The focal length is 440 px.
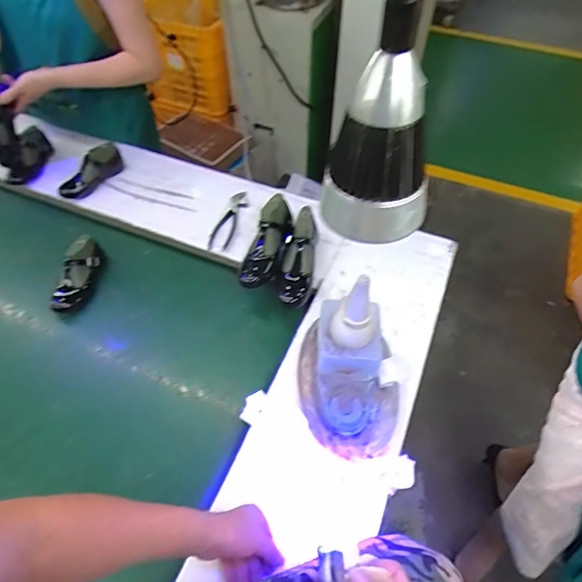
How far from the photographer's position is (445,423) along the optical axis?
60.30 inches

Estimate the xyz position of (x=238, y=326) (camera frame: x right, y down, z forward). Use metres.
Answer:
(-0.119, 0.080, 0.979)

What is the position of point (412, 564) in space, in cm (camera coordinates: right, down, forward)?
(15.7, 35.5, 56.5)

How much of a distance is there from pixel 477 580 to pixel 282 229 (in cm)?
109.7

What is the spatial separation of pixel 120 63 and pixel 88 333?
82.8 cm

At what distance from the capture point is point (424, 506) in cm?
140.3

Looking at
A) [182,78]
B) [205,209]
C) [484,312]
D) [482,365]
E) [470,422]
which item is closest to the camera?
[205,209]

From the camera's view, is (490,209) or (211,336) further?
(490,209)

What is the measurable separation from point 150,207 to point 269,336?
498 millimetres

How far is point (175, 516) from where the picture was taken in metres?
0.538

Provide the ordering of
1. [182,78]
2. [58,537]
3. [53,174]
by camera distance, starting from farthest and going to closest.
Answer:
[182,78] → [53,174] → [58,537]

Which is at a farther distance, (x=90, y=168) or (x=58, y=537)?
(x=90, y=168)

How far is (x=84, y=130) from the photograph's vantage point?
1.361 m

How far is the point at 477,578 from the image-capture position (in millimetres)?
1193

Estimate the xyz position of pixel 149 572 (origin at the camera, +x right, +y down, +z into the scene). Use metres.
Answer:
(-0.206, 0.409, 0.632)

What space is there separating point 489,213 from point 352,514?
1.891m

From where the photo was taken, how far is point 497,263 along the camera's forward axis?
2023 millimetres

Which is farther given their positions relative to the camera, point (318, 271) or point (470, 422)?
point (470, 422)

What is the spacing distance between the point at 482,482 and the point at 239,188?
1.186m

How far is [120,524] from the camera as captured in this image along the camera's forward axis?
1.600ft

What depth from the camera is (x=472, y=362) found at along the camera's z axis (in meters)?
1.681

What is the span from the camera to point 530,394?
153.1 centimetres

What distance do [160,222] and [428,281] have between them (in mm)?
666
